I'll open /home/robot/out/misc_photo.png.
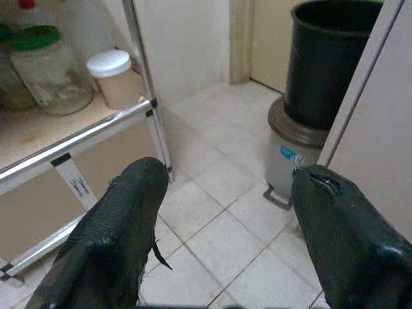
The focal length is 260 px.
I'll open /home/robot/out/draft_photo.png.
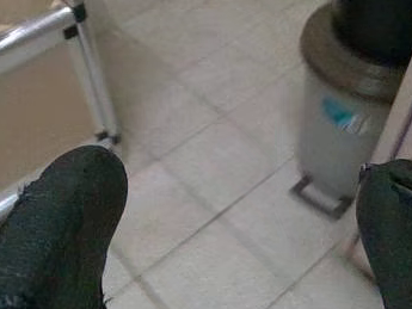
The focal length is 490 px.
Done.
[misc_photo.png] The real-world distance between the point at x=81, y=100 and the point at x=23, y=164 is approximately two hundred thirty-two millimetres.
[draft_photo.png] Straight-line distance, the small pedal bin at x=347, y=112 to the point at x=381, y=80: seventy-seven millimetres.
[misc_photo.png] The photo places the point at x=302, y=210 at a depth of ninety-one millimetres.
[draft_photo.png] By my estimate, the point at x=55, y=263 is sixty-four millimetres from the camera.
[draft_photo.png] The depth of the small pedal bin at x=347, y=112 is seven hundred sixty-one millimetres.
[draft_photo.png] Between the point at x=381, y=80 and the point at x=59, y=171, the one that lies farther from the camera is the point at x=381, y=80.
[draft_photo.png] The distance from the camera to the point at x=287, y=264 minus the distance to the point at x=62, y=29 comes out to one hundred thirty millimetres.
